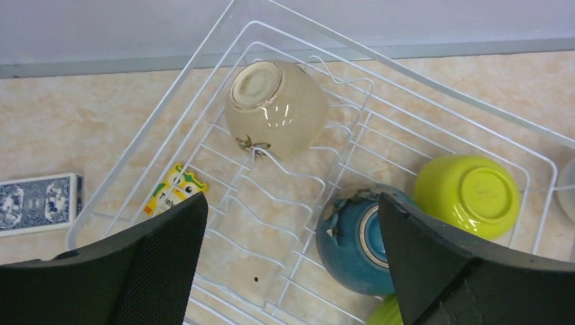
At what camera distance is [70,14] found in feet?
1.124

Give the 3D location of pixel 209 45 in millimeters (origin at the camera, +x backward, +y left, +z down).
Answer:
(-406, 116, -164)

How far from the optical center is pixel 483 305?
0.068 meters

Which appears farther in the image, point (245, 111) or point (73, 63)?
point (73, 63)

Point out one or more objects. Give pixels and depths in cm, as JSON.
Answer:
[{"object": "single dish rack", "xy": [264, 223], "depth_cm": 36.2}]

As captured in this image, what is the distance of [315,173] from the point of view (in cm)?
38.2

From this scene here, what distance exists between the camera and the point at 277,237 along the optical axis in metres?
0.359

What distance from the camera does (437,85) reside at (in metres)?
0.422

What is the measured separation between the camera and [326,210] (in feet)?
1.046

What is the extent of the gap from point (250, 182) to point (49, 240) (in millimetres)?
248

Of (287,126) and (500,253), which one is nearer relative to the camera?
(500,253)

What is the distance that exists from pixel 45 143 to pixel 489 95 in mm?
616

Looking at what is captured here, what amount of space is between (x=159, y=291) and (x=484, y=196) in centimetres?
32.3

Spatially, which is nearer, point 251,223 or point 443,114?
point 251,223

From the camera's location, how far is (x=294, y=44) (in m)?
0.423

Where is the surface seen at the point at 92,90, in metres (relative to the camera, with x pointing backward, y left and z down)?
(-0.399, 0.275, -0.100)

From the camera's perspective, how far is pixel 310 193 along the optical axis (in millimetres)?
375

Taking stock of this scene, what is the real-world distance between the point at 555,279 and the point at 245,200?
1.107 ft
